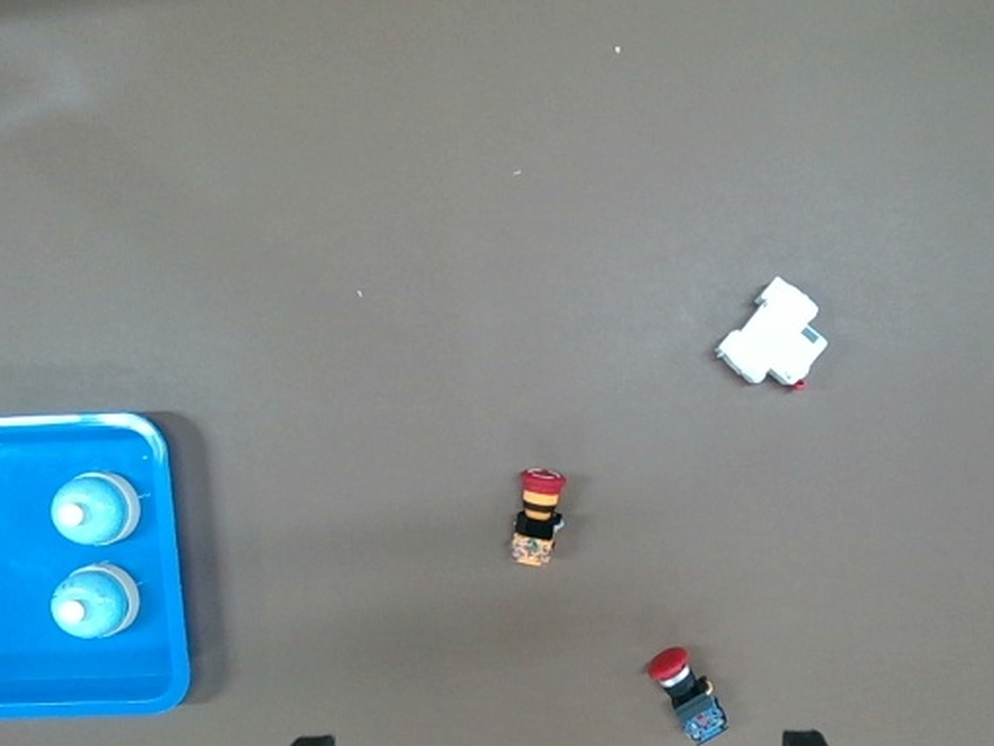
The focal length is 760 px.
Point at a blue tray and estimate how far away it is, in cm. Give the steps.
Position in the image: (40, 672)
Opposite edges: (84, 414), (84, 713)
Span in the image = 713 - 414 = 299 px
True span ~ 26.1 cm
Distance from the camera = focal length * true span / span in the image = 760 * 26.1 / 299 = 66.3 cm
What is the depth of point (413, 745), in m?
0.68
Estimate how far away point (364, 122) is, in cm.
62.6
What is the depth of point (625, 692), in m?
0.67
